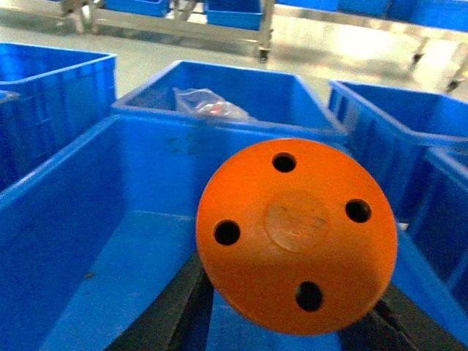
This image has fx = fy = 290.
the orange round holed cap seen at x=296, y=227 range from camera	2.5 inches
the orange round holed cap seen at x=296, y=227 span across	1.7 inches
